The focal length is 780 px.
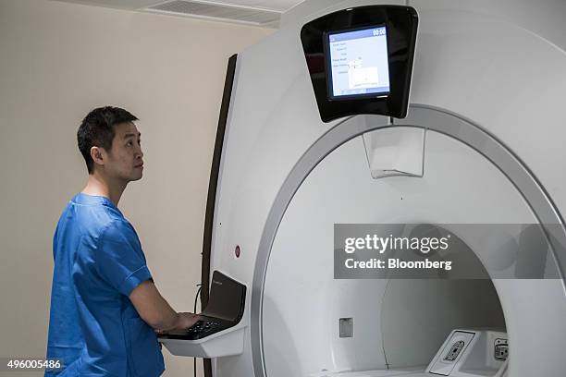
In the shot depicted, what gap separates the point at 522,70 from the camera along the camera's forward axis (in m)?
1.49

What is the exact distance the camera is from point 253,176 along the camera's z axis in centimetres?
209

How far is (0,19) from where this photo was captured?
3617mm

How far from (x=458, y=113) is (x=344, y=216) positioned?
41cm

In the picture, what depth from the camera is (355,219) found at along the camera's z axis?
1841mm

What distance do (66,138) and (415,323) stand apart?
221 cm

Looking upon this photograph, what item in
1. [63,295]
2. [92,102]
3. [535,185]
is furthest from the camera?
[92,102]

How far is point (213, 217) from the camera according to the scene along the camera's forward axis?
2254 mm

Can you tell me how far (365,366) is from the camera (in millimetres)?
2049

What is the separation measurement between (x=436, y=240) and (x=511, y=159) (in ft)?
1.31

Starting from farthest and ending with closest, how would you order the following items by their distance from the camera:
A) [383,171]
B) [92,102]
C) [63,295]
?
[92,102]
[63,295]
[383,171]

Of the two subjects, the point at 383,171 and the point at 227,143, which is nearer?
the point at 383,171

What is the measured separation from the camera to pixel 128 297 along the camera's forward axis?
2.05m

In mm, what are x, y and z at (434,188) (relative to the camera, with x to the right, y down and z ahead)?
(318, -1, 1648)

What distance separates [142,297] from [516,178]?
3.22 ft

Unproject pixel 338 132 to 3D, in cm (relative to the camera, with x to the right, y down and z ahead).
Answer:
(13, -13, 186)

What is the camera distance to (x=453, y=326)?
87.9 inches

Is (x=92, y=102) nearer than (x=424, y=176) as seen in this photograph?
No

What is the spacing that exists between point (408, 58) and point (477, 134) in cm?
23

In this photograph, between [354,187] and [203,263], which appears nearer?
[354,187]

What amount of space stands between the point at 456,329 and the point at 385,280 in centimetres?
25

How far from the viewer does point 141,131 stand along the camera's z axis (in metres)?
4.03

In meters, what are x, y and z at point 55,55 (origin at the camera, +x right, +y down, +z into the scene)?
(-1.09, -0.63, 3.74)
